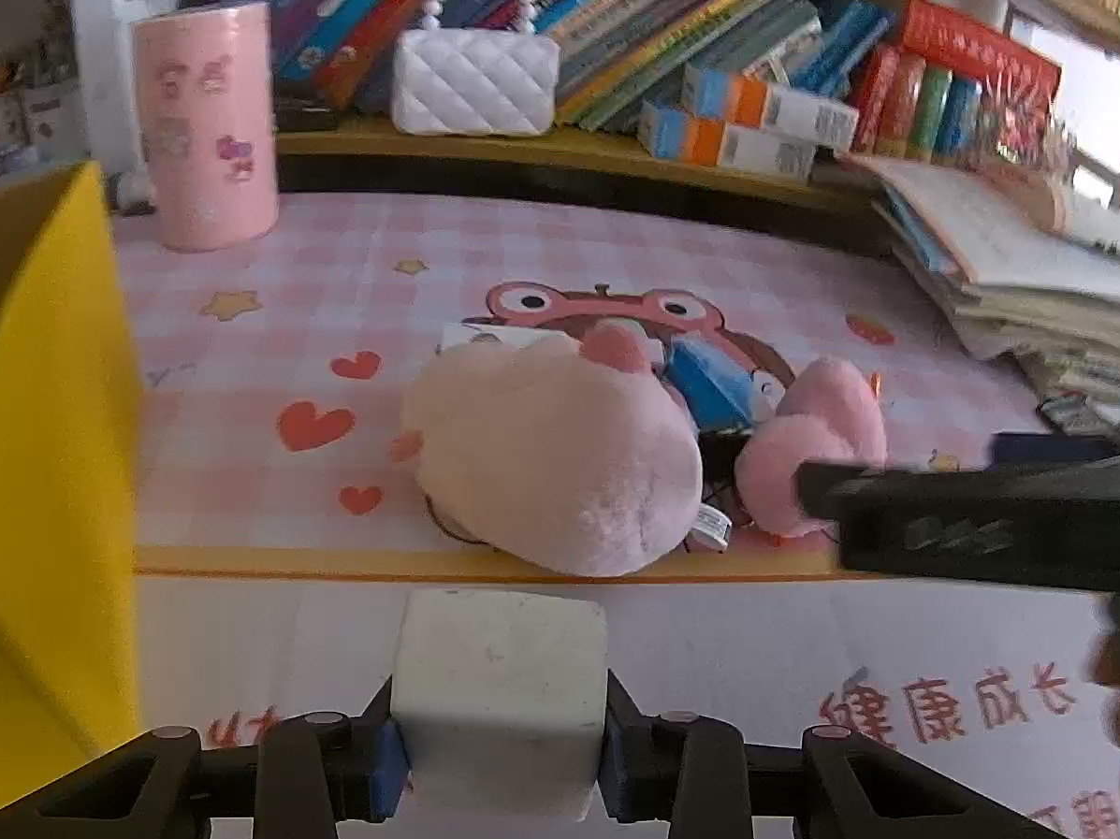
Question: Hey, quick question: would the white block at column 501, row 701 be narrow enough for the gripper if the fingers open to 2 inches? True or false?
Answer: True

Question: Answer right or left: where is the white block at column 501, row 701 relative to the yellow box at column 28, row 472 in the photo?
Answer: Right

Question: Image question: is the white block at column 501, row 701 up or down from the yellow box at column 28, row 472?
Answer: Down

